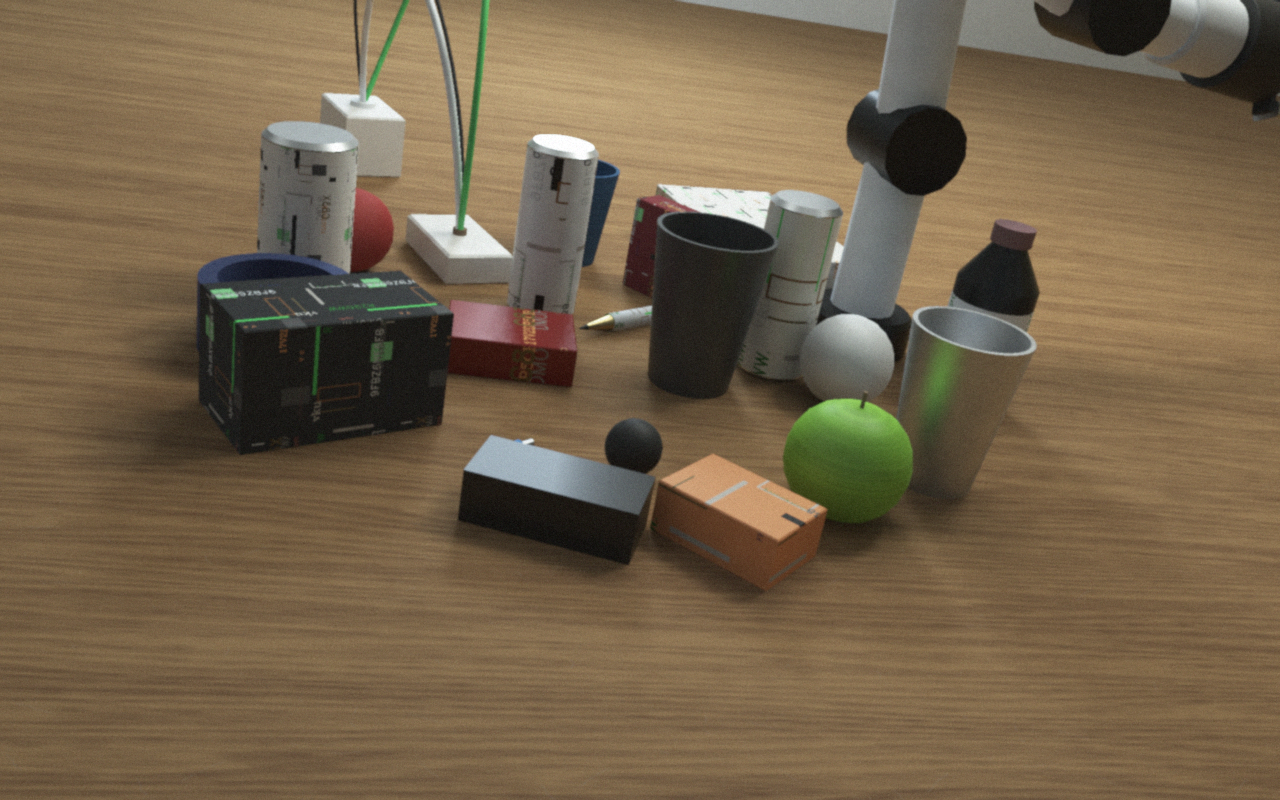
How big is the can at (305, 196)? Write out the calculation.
Actual span ≈ 9.4 cm
Edge pixels: (301, 255), (311, 122)
Span in pixels = √((311 - 301)² + (255 - 122)²) = 133 px
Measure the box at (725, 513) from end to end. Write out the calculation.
Actual span ≈ 9.4 cm
Edge pixels: (659, 481), (812, 557)
Span in pixels = √((812 - 659)² + (557 - 481)²) = 171 px
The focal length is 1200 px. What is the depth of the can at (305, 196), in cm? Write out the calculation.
Depth = focal length × actual span / span in pixels = 1200 × 9.4 / 133 = 84.8 cm
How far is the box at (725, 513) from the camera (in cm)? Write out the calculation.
Depth = focal length × actual span / span in pixels = 1200 × 9.4 / 171 = 66.0 cm
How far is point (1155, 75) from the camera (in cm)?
334.3
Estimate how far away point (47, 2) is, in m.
1.706
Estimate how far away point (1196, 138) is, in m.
2.395
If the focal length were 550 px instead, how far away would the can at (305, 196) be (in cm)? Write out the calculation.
Depth = focal length × actual span / span in pixels = 550 × 9.4 / 133 = 38.9 cm
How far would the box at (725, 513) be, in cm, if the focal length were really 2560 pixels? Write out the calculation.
Depth = focal length × actual span / span in pixels = 2560 × 9.4 / 171 = 140.7 cm
